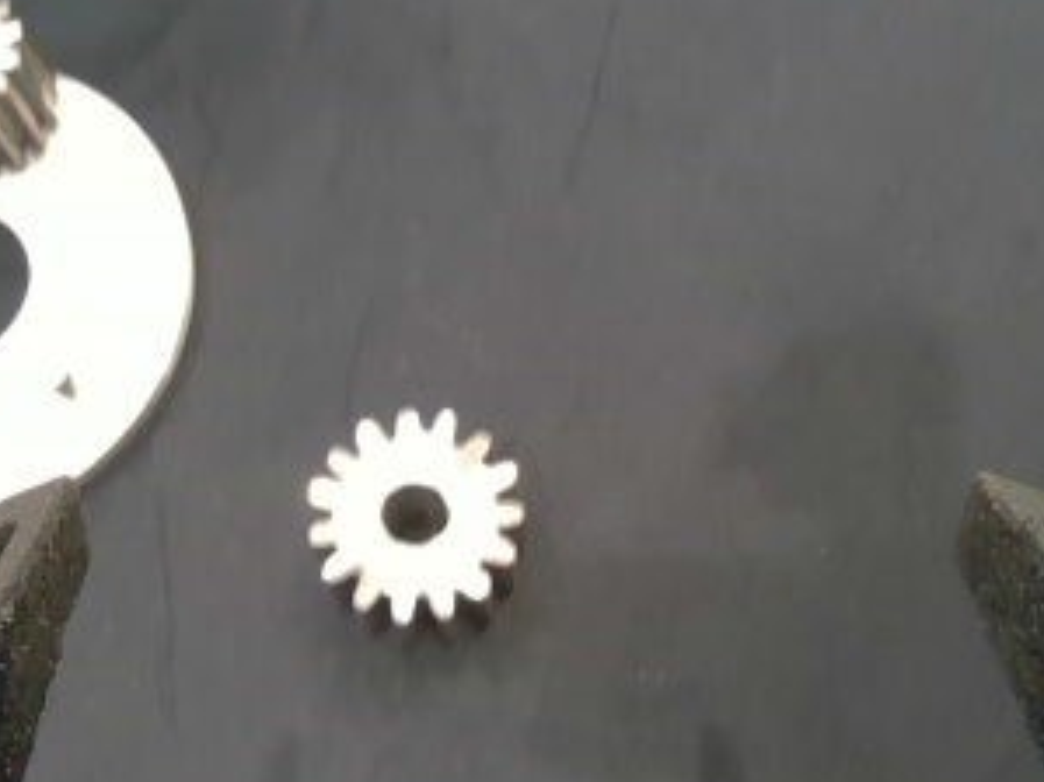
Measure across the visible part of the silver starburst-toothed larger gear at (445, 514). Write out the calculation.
Actual span ~ 4.9 cm
Edge pixels: (311, 526), (523, 508)
Apparent span = sqrt((523 - 311)**2 + (526 - 508)**2) = 213 px
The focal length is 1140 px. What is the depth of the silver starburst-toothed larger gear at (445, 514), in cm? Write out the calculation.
Distance from the camera = focal length * actual span / apparent span = 1140 * 4.9 / 213 = 26.2 cm
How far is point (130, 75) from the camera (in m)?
0.33
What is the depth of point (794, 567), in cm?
28.2
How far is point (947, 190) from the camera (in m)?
0.30
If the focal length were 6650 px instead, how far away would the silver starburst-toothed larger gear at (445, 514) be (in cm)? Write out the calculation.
Distance from the camera = focal length * actual span / apparent span = 6650 * 4.9 / 213 = 153.0 cm
